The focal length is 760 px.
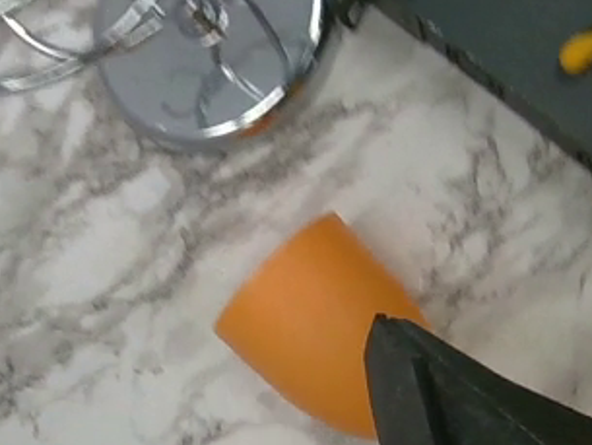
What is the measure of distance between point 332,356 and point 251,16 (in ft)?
0.66

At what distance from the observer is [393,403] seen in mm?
133

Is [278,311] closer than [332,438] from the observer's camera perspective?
Yes

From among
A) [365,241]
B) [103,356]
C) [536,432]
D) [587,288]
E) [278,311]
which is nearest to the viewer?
[536,432]

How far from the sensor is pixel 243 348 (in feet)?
1.17

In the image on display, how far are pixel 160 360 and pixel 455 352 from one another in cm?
33.7

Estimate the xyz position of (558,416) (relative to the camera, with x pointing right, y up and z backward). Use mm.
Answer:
(32, -24, -98)

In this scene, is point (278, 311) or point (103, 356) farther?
point (103, 356)

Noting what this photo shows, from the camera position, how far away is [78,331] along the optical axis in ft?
1.48

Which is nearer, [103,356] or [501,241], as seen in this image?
[501,241]

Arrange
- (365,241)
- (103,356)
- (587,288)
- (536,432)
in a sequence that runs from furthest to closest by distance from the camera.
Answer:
(103,356)
(365,241)
(587,288)
(536,432)

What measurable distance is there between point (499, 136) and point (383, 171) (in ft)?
0.20

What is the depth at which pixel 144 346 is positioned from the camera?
0.44 meters

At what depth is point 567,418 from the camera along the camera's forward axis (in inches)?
3.82

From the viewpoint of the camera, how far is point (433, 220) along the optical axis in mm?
409

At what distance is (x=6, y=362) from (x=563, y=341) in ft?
1.05

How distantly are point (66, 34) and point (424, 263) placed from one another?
0.26m

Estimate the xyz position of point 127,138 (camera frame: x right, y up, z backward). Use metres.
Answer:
(-0.103, 0.051, -0.454)

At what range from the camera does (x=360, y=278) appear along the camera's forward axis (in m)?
0.35

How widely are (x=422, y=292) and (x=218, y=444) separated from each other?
141 millimetres

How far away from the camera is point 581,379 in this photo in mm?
387

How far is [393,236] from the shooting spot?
0.41 metres

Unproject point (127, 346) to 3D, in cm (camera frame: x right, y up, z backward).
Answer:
(-10.0, -7.4, -44.2)
